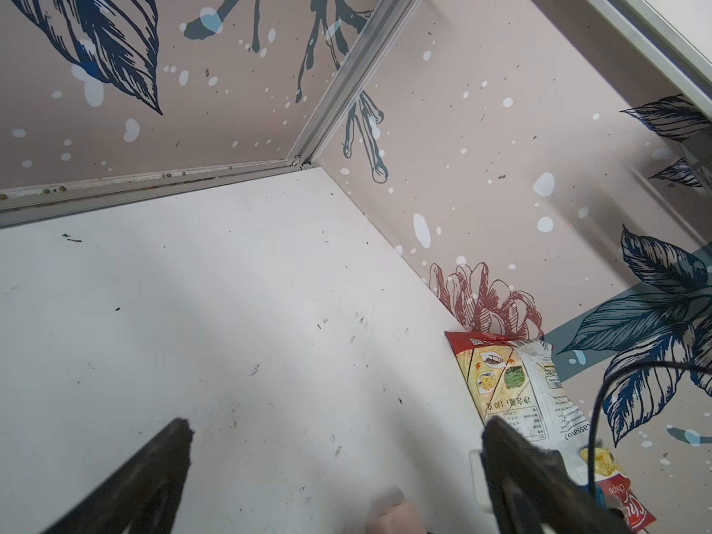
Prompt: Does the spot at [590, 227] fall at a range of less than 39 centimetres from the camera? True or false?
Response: False

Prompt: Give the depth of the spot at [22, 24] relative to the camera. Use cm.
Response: Its depth is about 18.3 centimetres.

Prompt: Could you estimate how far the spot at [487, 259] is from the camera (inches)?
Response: Around 22.4 inches.

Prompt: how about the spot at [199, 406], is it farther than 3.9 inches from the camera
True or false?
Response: True

